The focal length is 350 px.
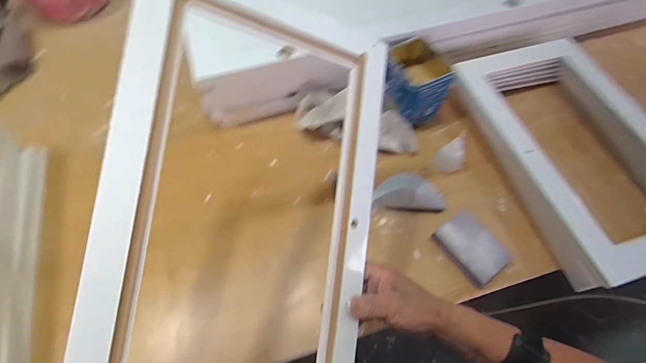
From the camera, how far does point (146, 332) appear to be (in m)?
0.44

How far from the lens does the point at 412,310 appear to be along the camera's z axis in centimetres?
34.8

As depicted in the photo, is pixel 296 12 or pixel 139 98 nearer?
pixel 139 98

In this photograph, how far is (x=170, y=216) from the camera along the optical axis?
542 millimetres

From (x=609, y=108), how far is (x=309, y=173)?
53.5 cm

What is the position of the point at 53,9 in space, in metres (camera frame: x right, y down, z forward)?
(-0.583, -0.373, 0.750)

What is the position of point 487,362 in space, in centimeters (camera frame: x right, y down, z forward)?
(16.7, 18.4, 35.2)

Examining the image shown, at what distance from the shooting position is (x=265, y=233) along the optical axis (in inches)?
21.52

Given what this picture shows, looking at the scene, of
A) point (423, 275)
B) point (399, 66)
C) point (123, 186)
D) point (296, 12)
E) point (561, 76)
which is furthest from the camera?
point (296, 12)

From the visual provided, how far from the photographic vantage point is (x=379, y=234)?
55.2 cm

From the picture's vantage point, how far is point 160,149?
28.6cm

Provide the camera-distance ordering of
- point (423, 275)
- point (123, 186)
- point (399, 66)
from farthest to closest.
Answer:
1. point (399, 66)
2. point (423, 275)
3. point (123, 186)

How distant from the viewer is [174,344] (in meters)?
0.44

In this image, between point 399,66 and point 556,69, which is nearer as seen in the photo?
point 399,66

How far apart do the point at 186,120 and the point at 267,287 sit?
334mm

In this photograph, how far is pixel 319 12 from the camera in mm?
1042

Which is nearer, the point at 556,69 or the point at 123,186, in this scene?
the point at 123,186

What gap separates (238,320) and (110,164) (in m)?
0.30

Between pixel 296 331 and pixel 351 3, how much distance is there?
2.918 feet

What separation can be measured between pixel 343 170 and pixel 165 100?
18.6cm

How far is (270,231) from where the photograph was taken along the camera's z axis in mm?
548

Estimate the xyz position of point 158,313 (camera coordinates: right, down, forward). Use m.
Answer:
(-0.220, 0.176, 0.464)

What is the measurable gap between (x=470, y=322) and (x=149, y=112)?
1.171 ft
